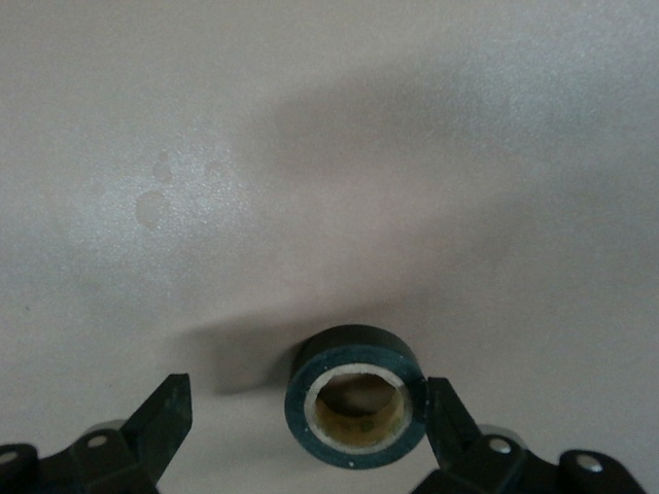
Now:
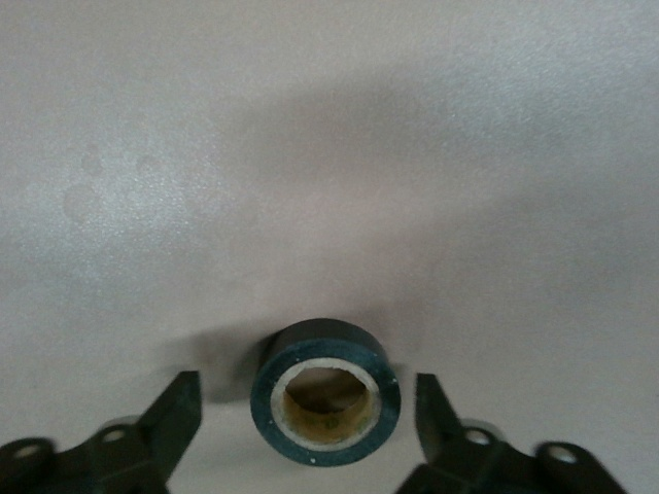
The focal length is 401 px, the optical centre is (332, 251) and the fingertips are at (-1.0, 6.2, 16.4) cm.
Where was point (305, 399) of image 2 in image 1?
[338, 404]
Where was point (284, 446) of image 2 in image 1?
[322, 451]
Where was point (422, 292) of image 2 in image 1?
[446, 288]
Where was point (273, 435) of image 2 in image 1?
[310, 442]
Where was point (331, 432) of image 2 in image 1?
[366, 435]
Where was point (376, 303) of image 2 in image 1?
[402, 299]
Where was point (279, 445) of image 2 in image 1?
[316, 451]
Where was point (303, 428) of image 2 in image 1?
[338, 433]
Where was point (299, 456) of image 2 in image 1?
[336, 460]
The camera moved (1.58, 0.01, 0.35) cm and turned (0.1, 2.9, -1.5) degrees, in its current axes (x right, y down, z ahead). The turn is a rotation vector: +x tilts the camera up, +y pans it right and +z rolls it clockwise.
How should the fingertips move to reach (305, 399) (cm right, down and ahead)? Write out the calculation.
Same point in image 1: (338, 404)
Lens distortion: small
Corrected for the turn = (338, 404) rotated by (-0.1, -2.9, 1.5) degrees = (314, 405)
Disparity in x = 314 - 305 = 9 px, too small to triangulate
Estimated depth ≈ 15.9 cm
Right of the camera = (x - centre x) × depth / focal length = (305 - 332) × 15.9 / 401 = -1.1 cm
Down from the camera = (y - centre y) × depth / focal length = (399 - 251) × 15.9 / 401 = 5.9 cm
From the fingertips = (right, down, depth) - fingertips = (-1.1, 5.9, 15.9) - (-1.0, 6.2, 16.4) = (-0.1, -0.3, -0.5) cm
Would the fingertips close on that exact spot? yes
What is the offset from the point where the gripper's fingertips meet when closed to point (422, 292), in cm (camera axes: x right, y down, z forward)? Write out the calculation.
Same point in image 1: (446, 288)
Lens distortion: small
Corrected for the turn = (446, 288) rotated by (-0.1, -2.9, 1.5) degrees = (423, 291)
Disparity in x = 423 - 422 = 1 px, too small to triangulate
Estimated depth ≈ 15.1 cm
Right of the camera = (x - centre x) × depth / focal length = (422 - 332) × 15.1 / 401 = 3.4 cm
Down from the camera = (y - centre y) × depth / focal length = (292 - 251) × 15.1 / 401 = 1.5 cm
From the fingertips = (right, down, depth) - fingertips = (3.4, 1.5, 15.1) - (-1.0, 6.2, 16.4) = (4.4, -4.7, -1.3) cm
Would the fingertips close on that exact spot? no
